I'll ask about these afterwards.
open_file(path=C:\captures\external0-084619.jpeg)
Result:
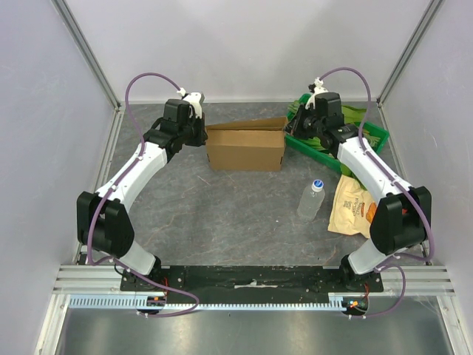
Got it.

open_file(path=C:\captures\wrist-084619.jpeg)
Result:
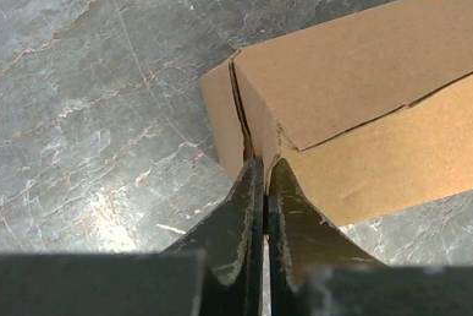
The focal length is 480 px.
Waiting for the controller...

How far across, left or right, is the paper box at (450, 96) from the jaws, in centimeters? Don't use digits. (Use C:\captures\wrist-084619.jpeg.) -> right: six centimetres
